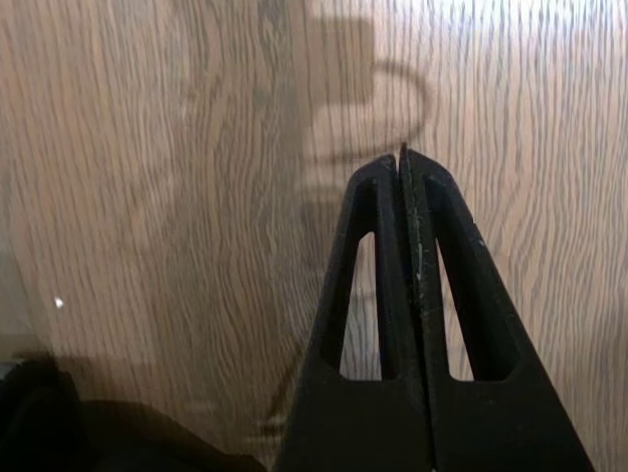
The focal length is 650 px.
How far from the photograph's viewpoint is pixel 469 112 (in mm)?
452

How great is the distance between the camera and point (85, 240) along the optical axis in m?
0.528

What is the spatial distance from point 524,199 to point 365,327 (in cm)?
16.4

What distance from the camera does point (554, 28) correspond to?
16.67 inches

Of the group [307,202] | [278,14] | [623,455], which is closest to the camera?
[278,14]

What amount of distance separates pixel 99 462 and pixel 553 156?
1.406 feet

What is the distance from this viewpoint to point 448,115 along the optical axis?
45.5 cm

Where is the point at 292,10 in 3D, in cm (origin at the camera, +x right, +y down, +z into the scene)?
(-1.5, -15.6, 43.7)

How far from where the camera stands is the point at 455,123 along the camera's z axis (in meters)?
0.457

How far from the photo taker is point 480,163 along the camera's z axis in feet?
1.533

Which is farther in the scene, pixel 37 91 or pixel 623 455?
pixel 623 455

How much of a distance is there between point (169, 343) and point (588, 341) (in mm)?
348

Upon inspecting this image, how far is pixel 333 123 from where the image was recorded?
46.7cm

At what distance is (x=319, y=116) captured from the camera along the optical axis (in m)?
0.466

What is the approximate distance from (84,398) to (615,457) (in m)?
0.474

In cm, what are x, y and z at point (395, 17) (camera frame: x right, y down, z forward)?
(5.5, -15.0, 43.1)

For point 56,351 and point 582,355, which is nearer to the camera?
point 582,355

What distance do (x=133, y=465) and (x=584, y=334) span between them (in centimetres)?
37.9

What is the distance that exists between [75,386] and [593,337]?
44.7cm

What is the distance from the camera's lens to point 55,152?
19.61 inches

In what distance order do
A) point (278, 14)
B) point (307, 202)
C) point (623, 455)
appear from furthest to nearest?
point (623, 455)
point (307, 202)
point (278, 14)

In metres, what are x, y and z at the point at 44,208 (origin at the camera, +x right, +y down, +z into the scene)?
(-0.214, -0.023, 0.519)
